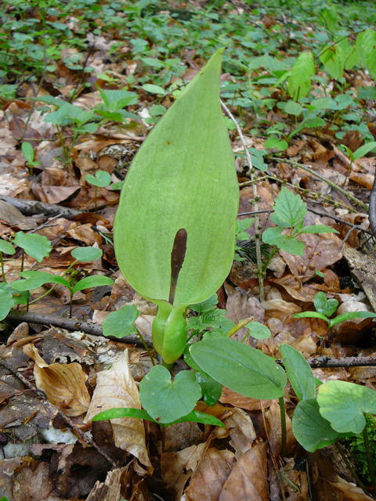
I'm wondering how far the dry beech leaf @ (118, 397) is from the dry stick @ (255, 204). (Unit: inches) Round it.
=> About 9 in, straight-line.
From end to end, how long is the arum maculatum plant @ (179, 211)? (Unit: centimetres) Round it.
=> 19 cm, roughly.
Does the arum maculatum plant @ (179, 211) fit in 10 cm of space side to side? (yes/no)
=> yes
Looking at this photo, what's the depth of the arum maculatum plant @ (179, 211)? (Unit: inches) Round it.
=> Depth: 13 in.
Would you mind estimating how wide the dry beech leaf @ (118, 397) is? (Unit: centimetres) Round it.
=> 4 cm
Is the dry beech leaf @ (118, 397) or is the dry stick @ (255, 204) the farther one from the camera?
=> The dry stick is more distant.
